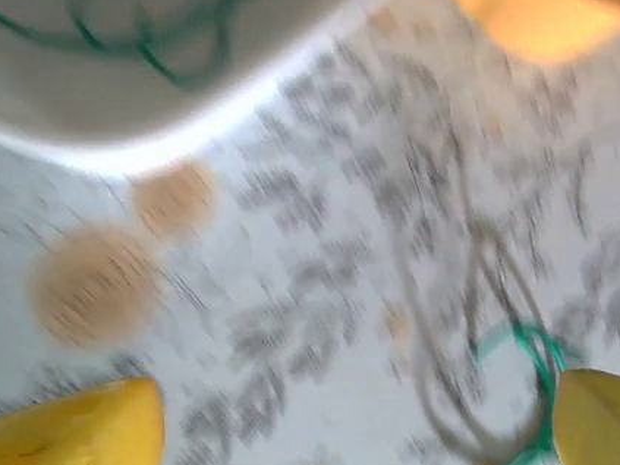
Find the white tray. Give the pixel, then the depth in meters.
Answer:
(315, 33), 0.168 meters

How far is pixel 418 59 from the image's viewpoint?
9.74 inches

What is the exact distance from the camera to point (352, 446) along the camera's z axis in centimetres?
21.2

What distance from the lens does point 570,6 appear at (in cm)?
19.8

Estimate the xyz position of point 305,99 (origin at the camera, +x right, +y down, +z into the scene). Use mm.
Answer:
(-2, -55, 234)

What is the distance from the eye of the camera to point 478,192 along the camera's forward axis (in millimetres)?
240

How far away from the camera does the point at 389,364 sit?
220 mm

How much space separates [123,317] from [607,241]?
0.669ft

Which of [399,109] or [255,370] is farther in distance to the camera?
[399,109]

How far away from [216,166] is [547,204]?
0.143 m

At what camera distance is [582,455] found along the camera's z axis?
0.275ft

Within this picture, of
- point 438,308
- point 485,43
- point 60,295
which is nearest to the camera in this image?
point 60,295

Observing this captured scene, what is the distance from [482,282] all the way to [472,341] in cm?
2.4

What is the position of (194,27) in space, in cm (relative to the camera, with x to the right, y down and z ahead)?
(-4.7, -8.3, 22.8)

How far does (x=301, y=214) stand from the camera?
8.85 inches

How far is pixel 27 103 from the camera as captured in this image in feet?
0.687

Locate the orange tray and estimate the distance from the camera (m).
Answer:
(519, 11), 0.220 m

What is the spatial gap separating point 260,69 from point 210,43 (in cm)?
7.5

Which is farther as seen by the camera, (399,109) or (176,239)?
(399,109)
